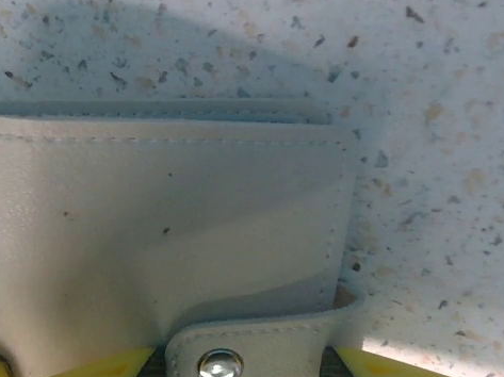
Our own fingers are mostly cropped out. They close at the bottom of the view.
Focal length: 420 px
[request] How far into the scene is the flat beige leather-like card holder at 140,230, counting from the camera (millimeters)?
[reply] Roughly 80 millimetres.
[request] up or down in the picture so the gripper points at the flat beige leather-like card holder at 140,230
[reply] Up.
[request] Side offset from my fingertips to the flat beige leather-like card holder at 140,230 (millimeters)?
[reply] Left by 20 millimetres.
